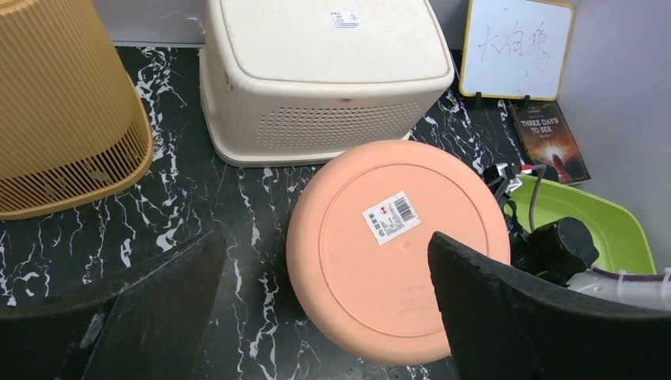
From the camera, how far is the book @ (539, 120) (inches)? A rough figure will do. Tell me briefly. The distance between the lens and the book @ (539, 120) is 32 inches.
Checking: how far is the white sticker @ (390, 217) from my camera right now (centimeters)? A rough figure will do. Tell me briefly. In this image, the depth of the white sticker @ (390, 217) is roughly 30 centimeters.
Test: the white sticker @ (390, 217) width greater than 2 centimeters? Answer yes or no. yes
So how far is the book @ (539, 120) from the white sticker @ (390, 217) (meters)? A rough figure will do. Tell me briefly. As the crow flies, the book @ (539, 120) to the white sticker @ (390, 217) is 0.71 meters.
